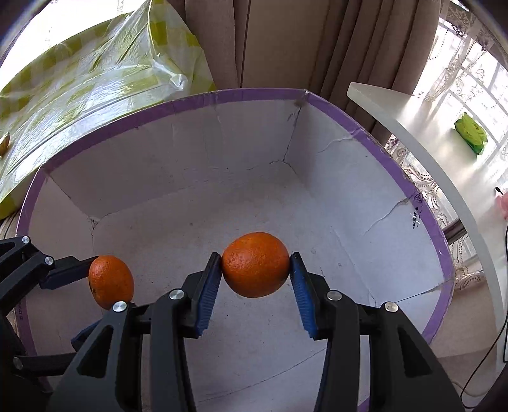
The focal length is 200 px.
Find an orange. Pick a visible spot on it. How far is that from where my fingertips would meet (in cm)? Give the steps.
Where the fingertips would meet: pixel (257, 263), depth: about 12.9 cm
Orange: pixel (256, 260), depth: about 10.6 cm
Forward = object depth - fingertip depth = 10.6 - 12.9 = -2.3 cm
Right of the fingertips: about -0.1 cm
Down from the fingertips: about -0.8 cm
Straight-line distance = sqrt(forward^2 + right^2 + down^2) = sqrt((-2.3)^2 + (-0.1)^2 + (-0.8)^2) = 2.4 cm
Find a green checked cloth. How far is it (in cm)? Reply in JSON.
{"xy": [135, 69], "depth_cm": 22.5}
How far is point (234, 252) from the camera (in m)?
0.113
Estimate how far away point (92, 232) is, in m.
0.186
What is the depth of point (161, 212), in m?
0.215
